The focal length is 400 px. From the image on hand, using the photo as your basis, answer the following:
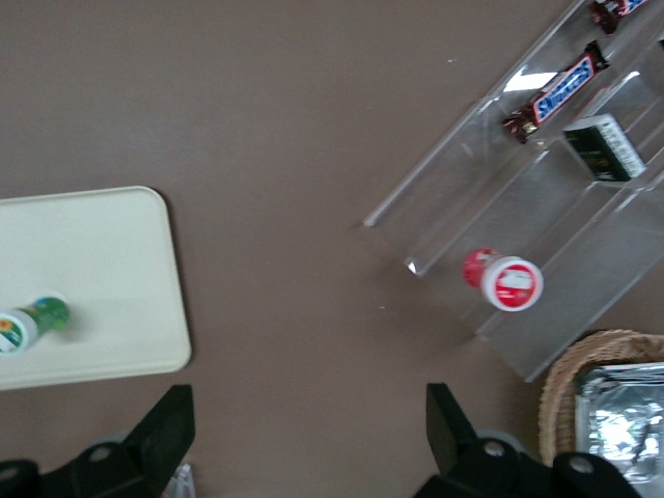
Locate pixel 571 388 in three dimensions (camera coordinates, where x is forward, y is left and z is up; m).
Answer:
(0.550, -0.325, -0.193)

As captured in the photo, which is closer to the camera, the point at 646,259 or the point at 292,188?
the point at 646,259

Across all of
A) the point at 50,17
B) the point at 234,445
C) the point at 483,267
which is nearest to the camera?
the point at 483,267

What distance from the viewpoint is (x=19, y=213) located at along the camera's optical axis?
1.782 ft

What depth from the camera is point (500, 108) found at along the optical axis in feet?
1.756

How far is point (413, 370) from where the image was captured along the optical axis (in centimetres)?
59.4

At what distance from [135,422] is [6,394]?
19.0 cm

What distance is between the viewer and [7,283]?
559 millimetres

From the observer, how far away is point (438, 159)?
54.5 cm

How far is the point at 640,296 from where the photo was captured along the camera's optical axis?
583 millimetres

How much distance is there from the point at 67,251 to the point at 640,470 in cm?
88.3

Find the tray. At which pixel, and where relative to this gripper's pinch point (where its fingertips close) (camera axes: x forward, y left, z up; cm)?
[105,260], offset (40.1, 31.5, 3.8)

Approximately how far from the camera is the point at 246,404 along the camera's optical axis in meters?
0.596

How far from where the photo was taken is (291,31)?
51.5cm

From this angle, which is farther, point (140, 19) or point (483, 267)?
point (140, 19)

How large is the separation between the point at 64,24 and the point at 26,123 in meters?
0.139

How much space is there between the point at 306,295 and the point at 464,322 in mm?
233

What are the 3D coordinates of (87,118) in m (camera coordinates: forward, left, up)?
(0.526, 0.331, 0.174)
